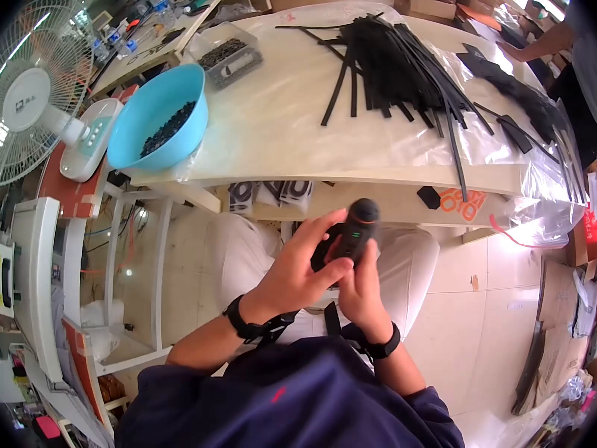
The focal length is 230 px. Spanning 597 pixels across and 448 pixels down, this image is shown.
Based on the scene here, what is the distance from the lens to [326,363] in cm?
30.0

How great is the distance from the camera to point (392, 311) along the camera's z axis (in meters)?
0.458

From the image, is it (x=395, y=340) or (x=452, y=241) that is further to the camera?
(x=452, y=241)

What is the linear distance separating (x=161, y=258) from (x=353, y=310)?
0.991 meters

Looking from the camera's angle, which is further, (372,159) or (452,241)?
(452,241)

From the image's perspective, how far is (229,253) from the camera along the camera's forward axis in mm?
552

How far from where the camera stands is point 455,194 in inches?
25.17

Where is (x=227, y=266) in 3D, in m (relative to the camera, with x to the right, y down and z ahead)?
(-0.175, 0.105, 0.542)

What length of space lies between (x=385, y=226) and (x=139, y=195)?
1.201m

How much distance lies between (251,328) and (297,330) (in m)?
0.215

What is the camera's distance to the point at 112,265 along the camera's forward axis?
1.004 meters

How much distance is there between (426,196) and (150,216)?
1453mm

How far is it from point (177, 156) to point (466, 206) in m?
0.809

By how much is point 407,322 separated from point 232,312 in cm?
40.8

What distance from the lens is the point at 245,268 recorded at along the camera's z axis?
0.546m

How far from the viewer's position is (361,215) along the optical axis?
0.229 metres

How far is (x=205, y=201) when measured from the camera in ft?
2.092

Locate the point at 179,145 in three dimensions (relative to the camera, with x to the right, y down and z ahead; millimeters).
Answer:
(-191, -125, 316)

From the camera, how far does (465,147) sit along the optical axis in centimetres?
30.8

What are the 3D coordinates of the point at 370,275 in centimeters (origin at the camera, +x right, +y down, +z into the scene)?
(9.4, 6.7, 28.2)
